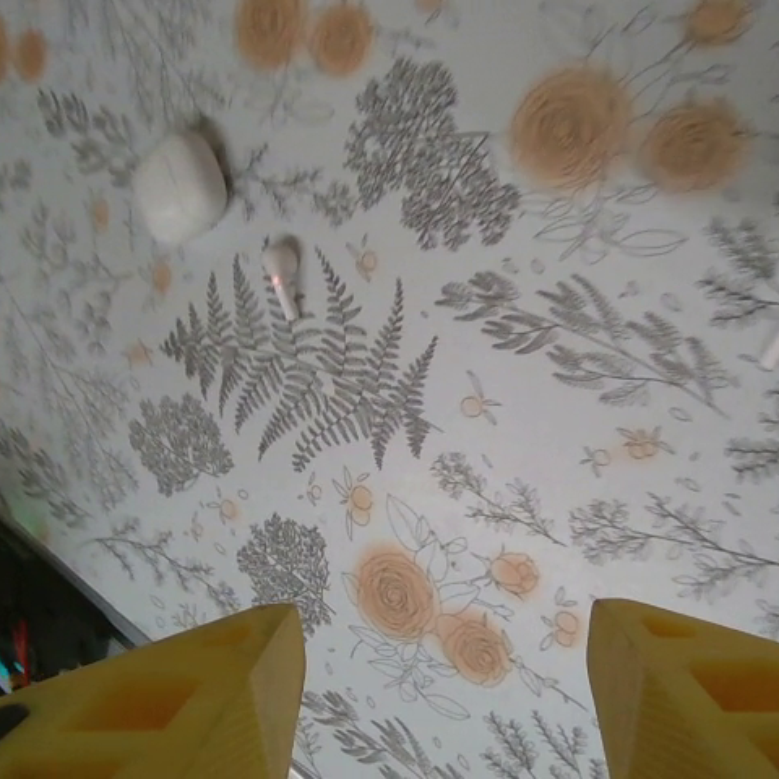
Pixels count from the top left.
Operator: Relative to the white earbud at pixel x=283, y=276, does the gripper go away from or toward it when sliding slightly right in the camera's view?
Robot: away from
Operator: Suppose the white earbud at pixel x=283, y=276 was the goal and the gripper had been traveling to the left as the camera sees it. Has it overshot or stopped short?
Robot: stopped short
